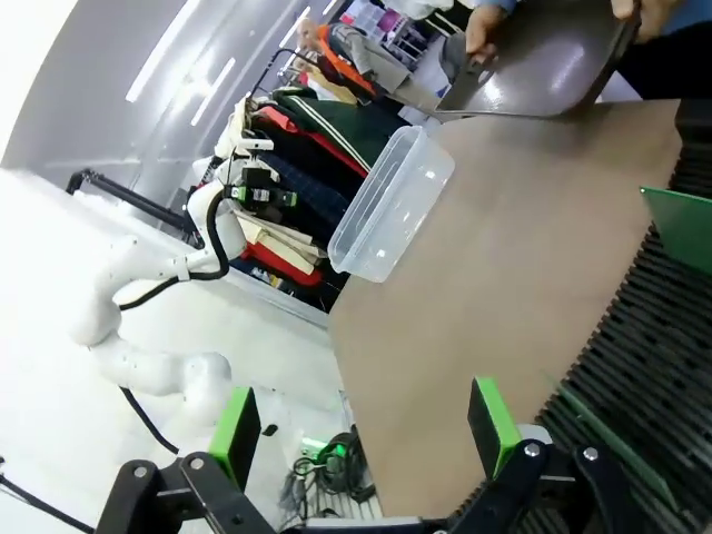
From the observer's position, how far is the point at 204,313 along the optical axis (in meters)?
1.920

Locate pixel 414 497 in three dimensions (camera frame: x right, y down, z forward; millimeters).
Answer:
(67, 258, 413)

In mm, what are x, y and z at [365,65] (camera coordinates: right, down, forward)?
(72, -1680, 2915)

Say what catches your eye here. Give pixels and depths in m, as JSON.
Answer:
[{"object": "rack", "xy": [656, 368], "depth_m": 0.224}, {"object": "PCB", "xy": [679, 228], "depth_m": 0.211}, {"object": "box", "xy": [395, 205], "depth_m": 0.733}]

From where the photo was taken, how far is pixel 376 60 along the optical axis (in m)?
2.926

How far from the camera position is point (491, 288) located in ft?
1.601

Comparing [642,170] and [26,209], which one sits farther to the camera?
[26,209]

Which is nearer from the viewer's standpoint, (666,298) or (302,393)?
(666,298)

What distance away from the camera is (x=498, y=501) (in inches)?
3.12

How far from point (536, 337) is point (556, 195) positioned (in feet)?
0.614

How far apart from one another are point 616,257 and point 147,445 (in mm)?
2498

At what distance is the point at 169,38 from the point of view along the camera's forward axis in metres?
2.686

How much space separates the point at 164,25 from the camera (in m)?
2.458

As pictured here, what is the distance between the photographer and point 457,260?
594 mm

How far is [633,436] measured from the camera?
215 millimetres

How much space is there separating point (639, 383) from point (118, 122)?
11.893ft

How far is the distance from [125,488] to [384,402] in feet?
1.772

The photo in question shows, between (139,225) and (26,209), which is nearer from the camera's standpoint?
(26,209)
